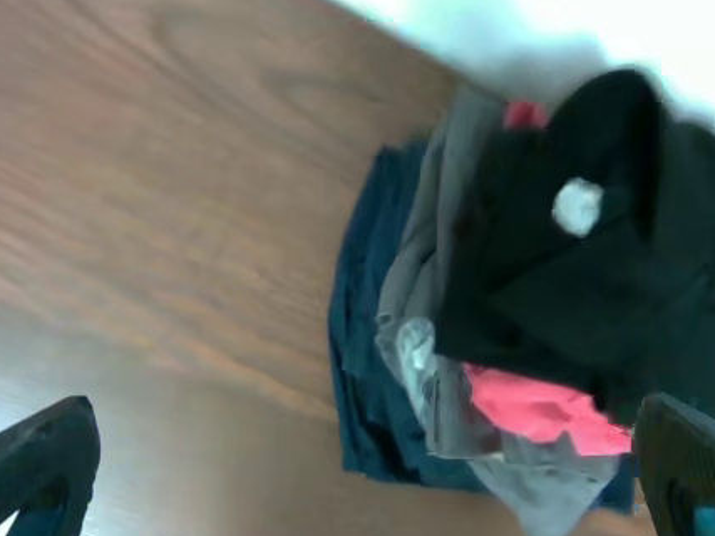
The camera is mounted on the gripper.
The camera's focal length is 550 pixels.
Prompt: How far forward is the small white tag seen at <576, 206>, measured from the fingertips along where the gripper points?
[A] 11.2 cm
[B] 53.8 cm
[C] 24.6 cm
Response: [C]

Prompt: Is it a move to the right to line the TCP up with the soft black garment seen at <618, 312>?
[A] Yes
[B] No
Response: [A]

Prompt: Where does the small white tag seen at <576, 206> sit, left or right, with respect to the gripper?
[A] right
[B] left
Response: [A]

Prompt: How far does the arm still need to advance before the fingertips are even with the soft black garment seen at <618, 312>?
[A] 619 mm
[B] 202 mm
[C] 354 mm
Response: [B]

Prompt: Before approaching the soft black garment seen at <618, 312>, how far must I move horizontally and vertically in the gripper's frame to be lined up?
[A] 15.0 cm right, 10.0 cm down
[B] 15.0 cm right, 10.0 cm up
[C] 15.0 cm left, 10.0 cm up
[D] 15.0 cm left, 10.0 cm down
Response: [A]

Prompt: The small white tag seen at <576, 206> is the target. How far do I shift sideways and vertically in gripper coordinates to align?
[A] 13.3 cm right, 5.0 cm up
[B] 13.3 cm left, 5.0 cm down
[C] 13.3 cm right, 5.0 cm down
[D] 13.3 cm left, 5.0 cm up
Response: [C]

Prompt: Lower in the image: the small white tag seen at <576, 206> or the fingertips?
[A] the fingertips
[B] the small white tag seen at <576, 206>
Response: [A]

